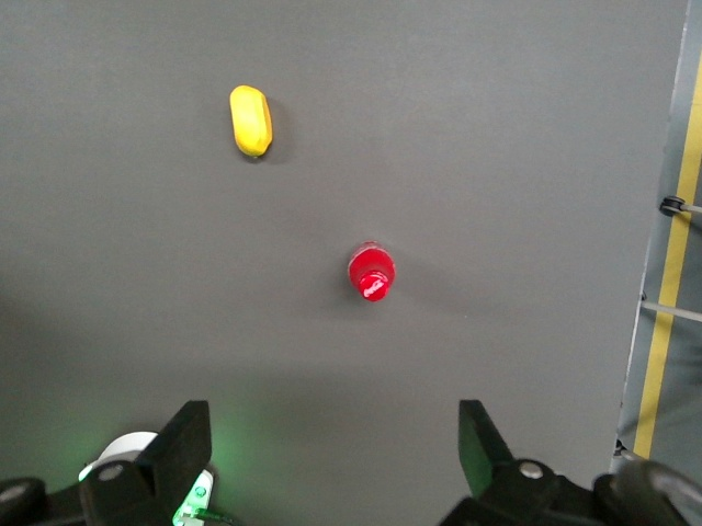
<question>Please report the distance between the lens and the red cap located at (372, 277). No need to be exact. Answer in a sentence.</question>
<answer>The red cap located at (372, 277) has a depth from the camera of 390 mm.</answer>
<question>Please report the distance between the lens and the spot at (547, 277). No need to be exact. Answer in a sentence.</question>
<answer>The spot at (547, 277) has a depth from the camera of 575 mm.</answer>
<question>Please report the distance between the lens and the spot at (131, 36). No need to be exact. Answer in a sentence.</question>
<answer>The spot at (131, 36) has a depth from the camera of 525 mm.</answer>
<question>Please report the distance between the lens and the spot at (348, 365). No need to be exact. Answer in a sentence.</question>
<answer>The spot at (348, 365) has a depth from the camera of 591 mm.</answer>
<question>Please report the distance between the lens and the spot at (521, 169). No need to be exact. Answer in a sentence.</question>
<answer>The spot at (521, 169) has a depth from the camera of 553 mm.</answer>
